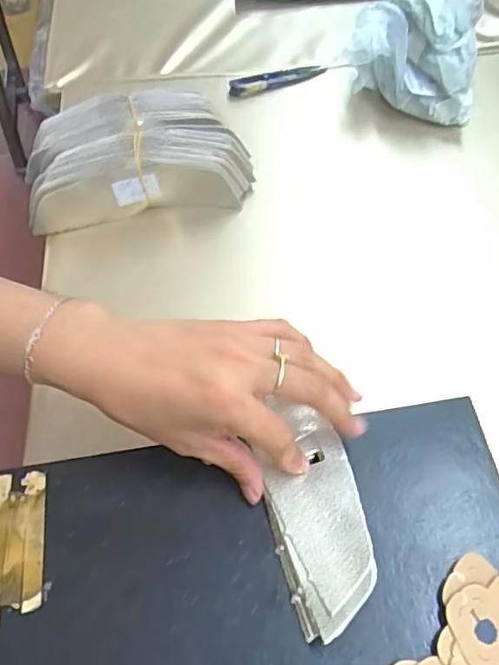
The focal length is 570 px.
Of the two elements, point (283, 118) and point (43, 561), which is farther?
point (283, 118)

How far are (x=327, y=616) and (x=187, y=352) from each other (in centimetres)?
15.1

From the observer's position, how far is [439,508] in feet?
1.064

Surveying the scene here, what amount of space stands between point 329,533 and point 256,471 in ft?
0.170

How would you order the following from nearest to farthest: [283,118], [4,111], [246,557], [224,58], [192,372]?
[192,372] < [246,557] < [283,118] < [224,58] < [4,111]

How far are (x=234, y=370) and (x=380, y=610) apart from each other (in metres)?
0.149

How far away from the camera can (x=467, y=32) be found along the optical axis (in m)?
0.490

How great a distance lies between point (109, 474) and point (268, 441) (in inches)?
4.59

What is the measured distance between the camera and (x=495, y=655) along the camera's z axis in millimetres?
279

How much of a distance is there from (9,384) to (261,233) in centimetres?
92.1

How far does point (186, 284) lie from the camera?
0.490 meters

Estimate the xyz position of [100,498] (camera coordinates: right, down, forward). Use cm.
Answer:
(-8.8, 9.8, 34.1)

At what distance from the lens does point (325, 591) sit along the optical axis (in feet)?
0.958

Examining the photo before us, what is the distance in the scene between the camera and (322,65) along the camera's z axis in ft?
1.921

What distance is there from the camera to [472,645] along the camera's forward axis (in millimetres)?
282

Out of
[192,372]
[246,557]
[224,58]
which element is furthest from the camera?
[224,58]

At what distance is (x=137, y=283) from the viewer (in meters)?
0.488

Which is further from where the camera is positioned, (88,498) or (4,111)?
(4,111)

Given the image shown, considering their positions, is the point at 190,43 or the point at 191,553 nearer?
the point at 191,553

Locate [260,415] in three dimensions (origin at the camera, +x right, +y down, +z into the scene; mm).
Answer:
(6, 41, 281)

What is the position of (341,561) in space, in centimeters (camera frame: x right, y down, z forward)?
(4.9, 12.2, 30.0)

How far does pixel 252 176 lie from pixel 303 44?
213 millimetres

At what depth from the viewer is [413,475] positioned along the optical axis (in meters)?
0.335
